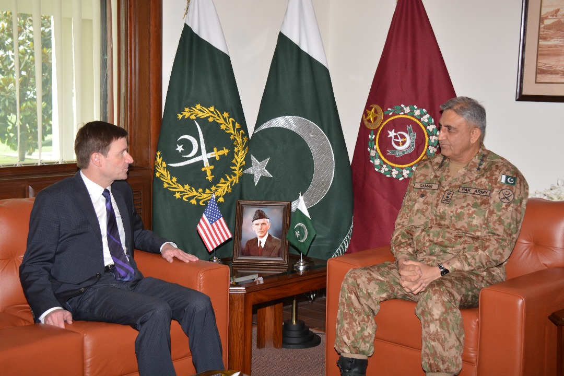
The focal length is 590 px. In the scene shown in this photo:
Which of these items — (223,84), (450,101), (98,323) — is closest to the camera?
(98,323)

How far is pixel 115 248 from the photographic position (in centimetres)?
243

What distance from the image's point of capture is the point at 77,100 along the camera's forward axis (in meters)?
3.06

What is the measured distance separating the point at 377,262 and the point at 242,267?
691mm

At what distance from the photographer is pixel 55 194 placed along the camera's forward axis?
2.32m

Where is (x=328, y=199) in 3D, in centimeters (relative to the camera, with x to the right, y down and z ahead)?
(27, 7, 347)

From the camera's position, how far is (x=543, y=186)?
127 inches

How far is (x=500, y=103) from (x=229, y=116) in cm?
154

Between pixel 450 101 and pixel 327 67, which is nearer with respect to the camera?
pixel 450 101

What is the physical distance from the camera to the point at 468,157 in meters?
2.78

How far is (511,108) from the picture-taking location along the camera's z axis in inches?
130

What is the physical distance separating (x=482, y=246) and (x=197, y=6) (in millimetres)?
1958

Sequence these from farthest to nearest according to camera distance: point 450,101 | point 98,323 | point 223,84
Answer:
point 223,84
point 450,101
point 98,323

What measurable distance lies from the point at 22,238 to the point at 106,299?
504 millimetres

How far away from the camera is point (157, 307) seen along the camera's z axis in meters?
2.23

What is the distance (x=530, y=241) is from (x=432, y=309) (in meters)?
0.75

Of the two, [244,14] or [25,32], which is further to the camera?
[244,14]

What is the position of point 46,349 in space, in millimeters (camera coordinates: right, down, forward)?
(-795, 543, 1991)

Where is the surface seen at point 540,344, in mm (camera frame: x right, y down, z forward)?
(1021, 619, 2330)

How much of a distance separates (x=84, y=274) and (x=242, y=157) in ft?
4.42

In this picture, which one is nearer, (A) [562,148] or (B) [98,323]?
(B) [98,323]

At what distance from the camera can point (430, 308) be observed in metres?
2.34

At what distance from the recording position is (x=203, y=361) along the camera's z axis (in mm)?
2311
